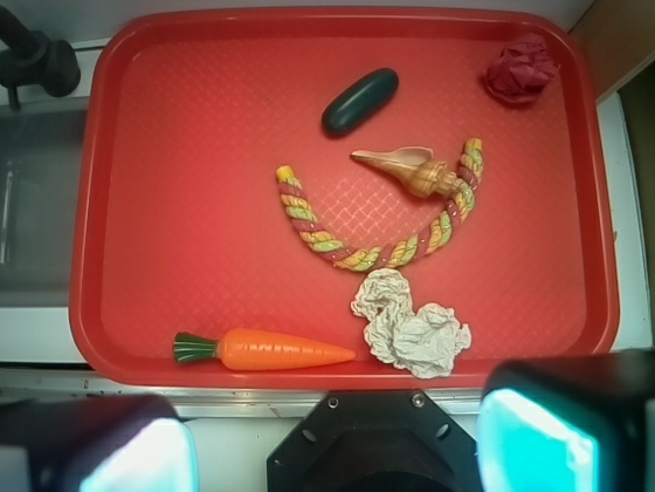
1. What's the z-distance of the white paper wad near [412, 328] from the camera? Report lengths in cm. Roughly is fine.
It's 26 cm away.
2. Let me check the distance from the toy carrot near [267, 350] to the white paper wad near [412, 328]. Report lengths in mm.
102 mm
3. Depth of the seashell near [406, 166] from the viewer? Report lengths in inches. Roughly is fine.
Around 11 in.
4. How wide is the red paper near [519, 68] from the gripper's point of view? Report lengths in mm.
About 52 mm across.
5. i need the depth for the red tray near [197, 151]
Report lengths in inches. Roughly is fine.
Its depth is about 12 in.
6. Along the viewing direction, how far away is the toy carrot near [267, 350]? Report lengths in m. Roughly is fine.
About 0.27 m.
